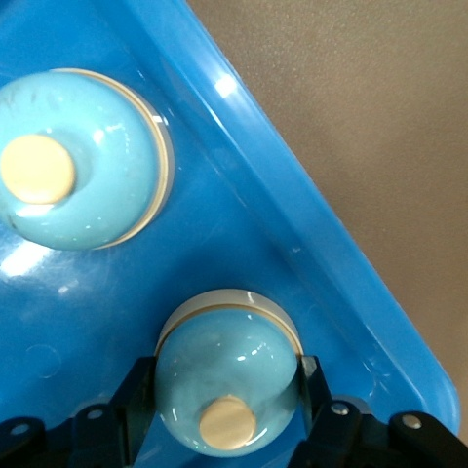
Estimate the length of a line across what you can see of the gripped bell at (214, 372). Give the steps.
Real size ≈ 5.2 cm
Edges: (155, 370), (296, 375)
Apparent size = √((296 − 155)² + (375 − 370)²) = 141 px
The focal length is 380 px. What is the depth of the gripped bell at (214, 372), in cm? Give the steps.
Depth = focal length × real size ÷ apparent size = 380 × 5.2 ÷ 141 = 14.0 cm
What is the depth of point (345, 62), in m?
0.143
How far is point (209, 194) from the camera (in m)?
0.150
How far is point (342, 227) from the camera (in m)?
0.121
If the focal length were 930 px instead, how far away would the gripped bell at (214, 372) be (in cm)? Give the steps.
Depth = focal length × real size ÷ apparent size = 930 × 5.2 ÷ 141 = 34.3 cm
